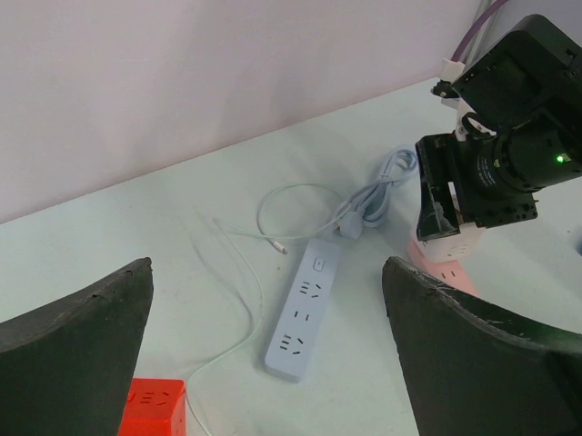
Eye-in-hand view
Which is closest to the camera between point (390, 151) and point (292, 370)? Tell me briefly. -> Looking at point (390, 151) and point (292, 370), the camera sits closer to point (292, 370).
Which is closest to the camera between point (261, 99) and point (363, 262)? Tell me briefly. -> Looking at point (261, 99) and point (363, 262), the camera sits closer to point (363, 262).
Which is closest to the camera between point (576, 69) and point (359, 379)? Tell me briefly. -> Looking at point (576, 69) and point (359, 379), the camera sits closer to point (576, 69).
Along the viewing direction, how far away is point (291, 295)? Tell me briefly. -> In this image, the depth of point (291, 295) is roughly 44.9 centimeters.
